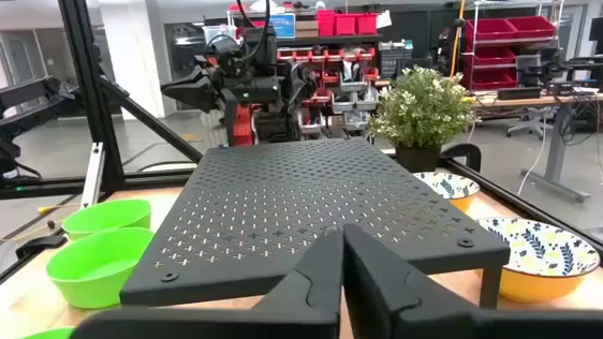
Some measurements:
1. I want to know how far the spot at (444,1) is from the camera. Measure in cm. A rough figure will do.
The spot at (444,1) sits about 440 cm away.
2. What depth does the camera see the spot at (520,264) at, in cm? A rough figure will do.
I'd estimate 37 cm.
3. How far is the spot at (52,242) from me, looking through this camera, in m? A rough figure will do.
Approximately 0.53 m.
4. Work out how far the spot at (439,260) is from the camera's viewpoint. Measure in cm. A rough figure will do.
It's about 19 cm away.
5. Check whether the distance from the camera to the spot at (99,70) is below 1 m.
yes
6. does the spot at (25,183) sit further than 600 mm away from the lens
yes
